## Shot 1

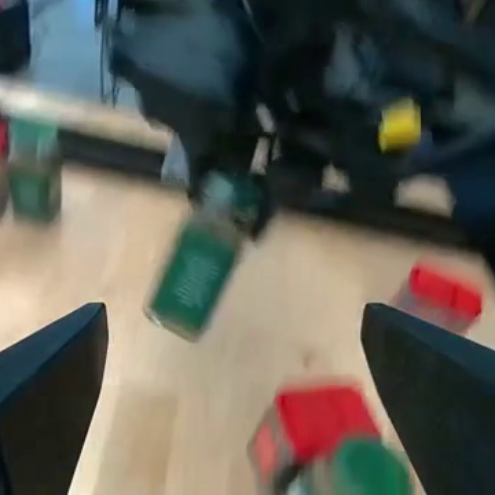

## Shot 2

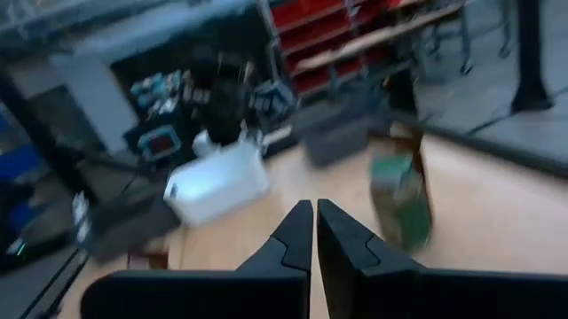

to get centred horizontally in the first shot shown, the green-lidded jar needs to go right.
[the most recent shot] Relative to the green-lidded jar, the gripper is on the left.
